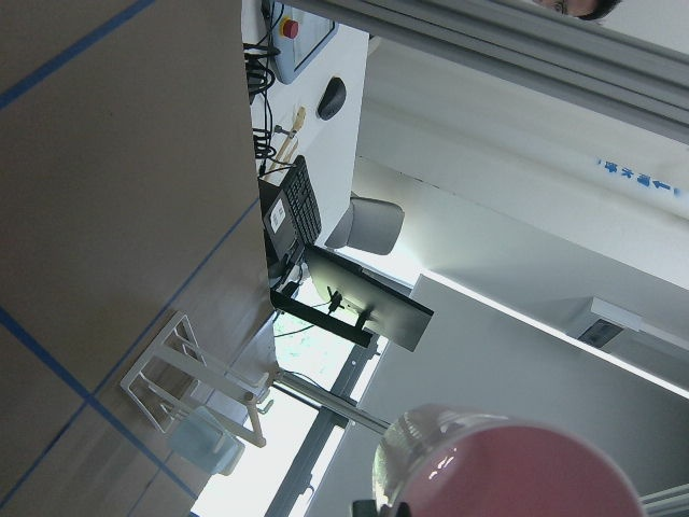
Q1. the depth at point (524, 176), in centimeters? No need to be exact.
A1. 242 cm

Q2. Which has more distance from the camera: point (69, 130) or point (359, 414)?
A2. point (359, 414)

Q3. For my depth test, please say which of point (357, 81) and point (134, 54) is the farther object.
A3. point (357, 81)

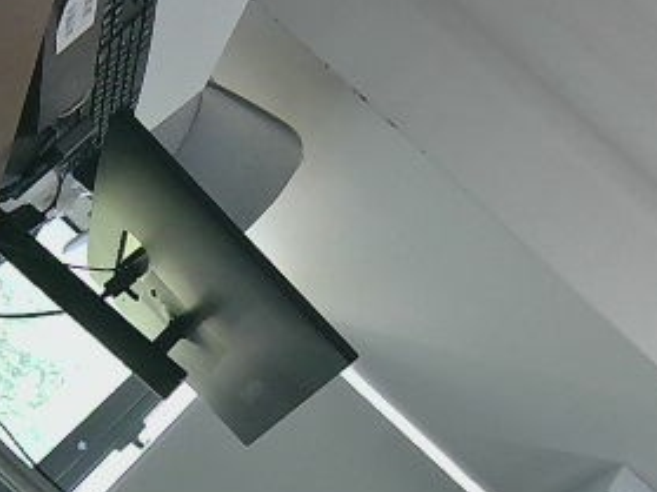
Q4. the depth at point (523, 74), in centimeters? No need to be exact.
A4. 255 cm

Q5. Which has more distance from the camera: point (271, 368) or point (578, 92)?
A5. point (578, 92)

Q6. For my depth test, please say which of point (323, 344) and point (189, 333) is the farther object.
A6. point (189, 333)

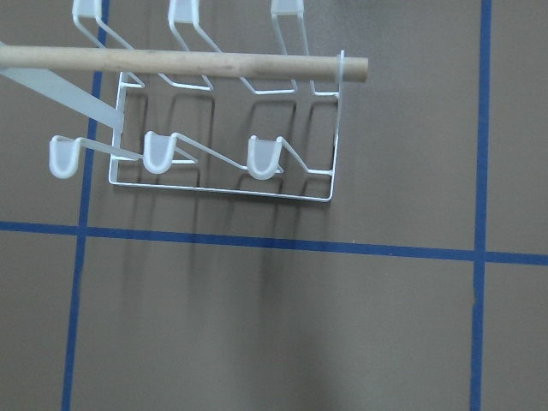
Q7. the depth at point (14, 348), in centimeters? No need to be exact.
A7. 42 cm

